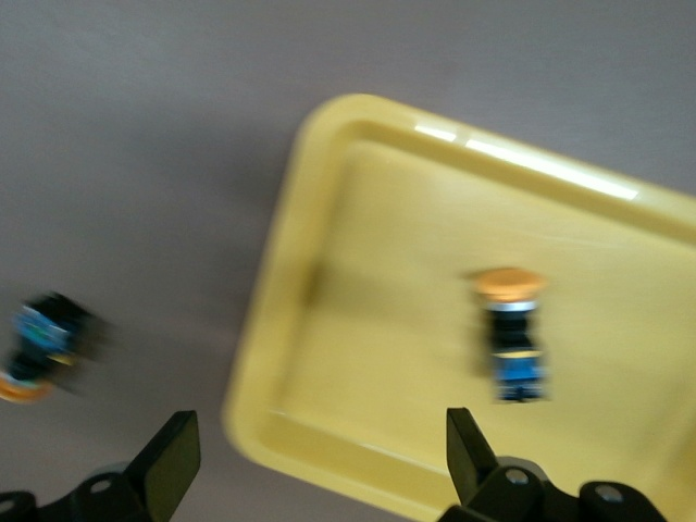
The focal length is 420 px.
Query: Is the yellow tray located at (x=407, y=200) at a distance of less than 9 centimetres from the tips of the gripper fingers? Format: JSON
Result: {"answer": false}
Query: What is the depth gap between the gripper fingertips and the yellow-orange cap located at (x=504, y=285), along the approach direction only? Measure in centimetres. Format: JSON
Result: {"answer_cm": 10.1}
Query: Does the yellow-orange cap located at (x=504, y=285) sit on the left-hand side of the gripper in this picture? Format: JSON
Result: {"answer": false}
